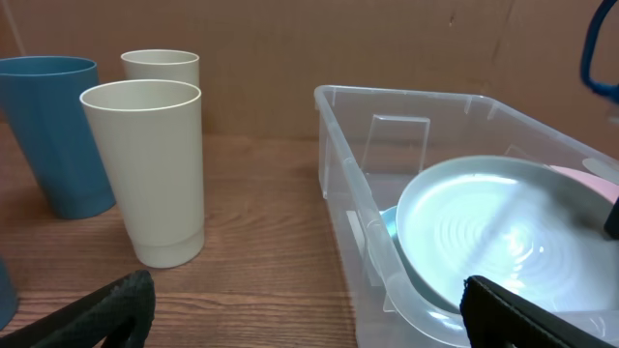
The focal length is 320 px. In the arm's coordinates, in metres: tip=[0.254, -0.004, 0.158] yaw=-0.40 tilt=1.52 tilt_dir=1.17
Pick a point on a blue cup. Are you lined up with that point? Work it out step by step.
Blue cup: pixel (44, 81)
Spot straight below the gripper: below the picture
Gap right in the picture ~ -0.240 m
Gap up in the picture ~ 0.216 m
Picture right, in the arm's axes = (cos(yaw), sin(yaw)) = (cos(-0.40), sin(-0.40)) = (0.921, -0.389)
Picture up, in the arm's axes = (-sin(yaw), cos(yaw)) = (0.389, 0.921)
Move = gap right * picture right + gap up * picture up = -0.240 * (0.921, -0.389) + 0.216 * (0.389, 0.921) = (-0.137, 0.292) m
New position = tip + move = (0.254, -0.004) + (-0.137, 0.292) = (0.117, 0.288) m
Length of the move = sqrt((-0.137)**2 + 0.292**2) = 0.323 m
Lined up (within 0.02 m)? 0.323 >= 0.02, so no
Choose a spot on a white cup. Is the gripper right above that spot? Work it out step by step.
White cup: pixel (166, 66)
Spot straight below the gripper: below the picture
Gap right in the picture ~ -0.166 m
Gap up in the picture ~ 0.306 m
Picture right, in the arm's axes = (cos(yaw), sin(yaw)) = (cos(-0.40), sin(-0.40)) = (0.921, -0.389)
Picture up, in the arm's axes = (-sin(yaw), cos(yaw)) = (0.389, 0.921)
Move = gap right * picture right + gap up * picture up = -0.166 * (0.921, -0.389) + 0.306 * (0.389, 0.921) = (-0.034, 0.346) m
New position = tip + move = (0.254, -0.004) + (-0.034, 0.346) = (0.220, 0.342) m
Length of the move = sqrt((-0.034)**2 + 0.346**2) = 0.348 m
Lined up (within 0.02 m)? 0.348 >= 0.02, so no
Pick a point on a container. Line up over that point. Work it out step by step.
Container: pixel (394, 130)
Spot straight below the gripper: below the picture
Gap right in the picture ~ 0.134 m
Gap up in the picture ~ 0.384 m
Picture right, in the arm's axes = (cos(yaw), sin(yaw)) = (cos(-0.40), sin(-0.40)) = (0.921, -0.389)
Picture up, in the arm's axes = (-sin(yaw), cos(yaw)) = (0.389, 0.921)
Move = gap right * picture right + gap up * picture up = 0.134 * (0.921, -0.389) + 0.384 * (0.389, 0.921) = (0.273, 0.302) m
New position = tip + move = (0.254, -0.004) + (0.273, 0.302) = (0.527, 0.298) m
Length of the move = sqrt(0.273**2 + 0.302**2) = 0.407 m
Lined up already (within 0.02 m)? 0.407 >= 0.02, so no
